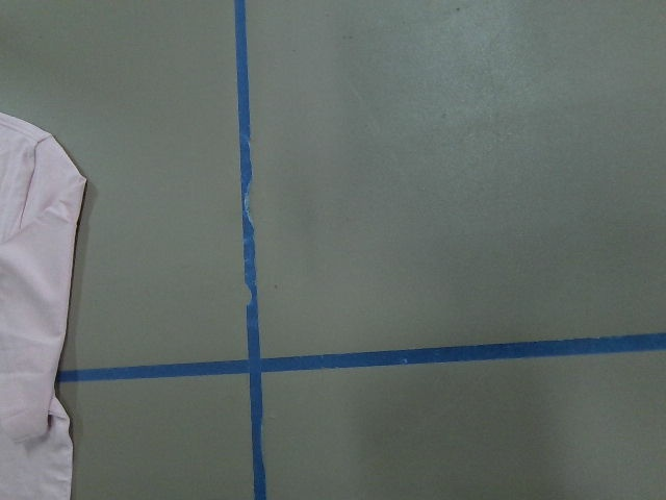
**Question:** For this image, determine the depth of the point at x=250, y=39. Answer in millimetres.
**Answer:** approx. 397 millimetres

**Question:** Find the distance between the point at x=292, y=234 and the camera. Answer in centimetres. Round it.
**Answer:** approx. 36 centimetres

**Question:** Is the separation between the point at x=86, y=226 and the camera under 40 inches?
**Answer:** yes

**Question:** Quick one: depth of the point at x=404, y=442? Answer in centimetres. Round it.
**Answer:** approx. 32 centimetres

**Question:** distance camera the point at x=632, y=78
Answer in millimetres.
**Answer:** approx. 309 millimetres

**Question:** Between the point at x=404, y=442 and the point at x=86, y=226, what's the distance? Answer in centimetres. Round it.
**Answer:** approx. 32 centimetres

